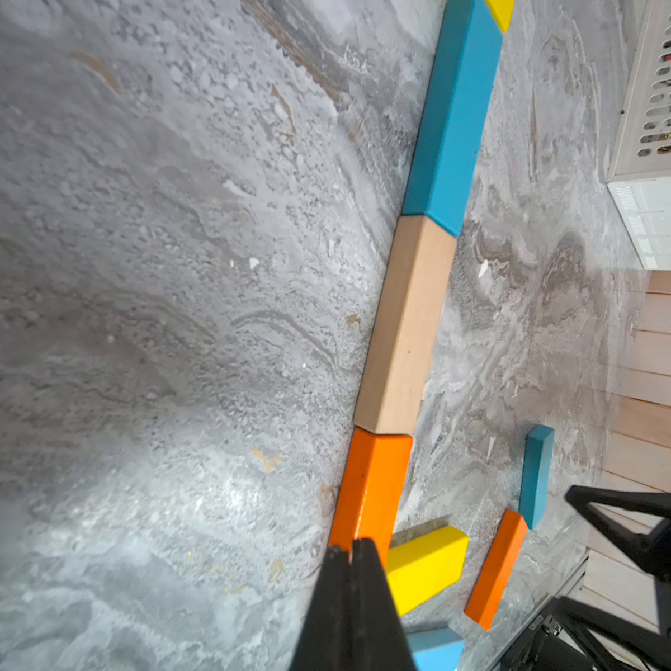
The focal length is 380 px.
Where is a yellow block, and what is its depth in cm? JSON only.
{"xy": [425, 565], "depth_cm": 21.1}
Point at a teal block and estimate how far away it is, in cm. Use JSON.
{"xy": [469, 38], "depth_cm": 16.0}
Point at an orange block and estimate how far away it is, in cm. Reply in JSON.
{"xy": [485, 599], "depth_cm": 30.6}
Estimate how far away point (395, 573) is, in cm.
19.0
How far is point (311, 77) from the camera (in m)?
0.126
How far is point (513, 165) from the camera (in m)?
0.236
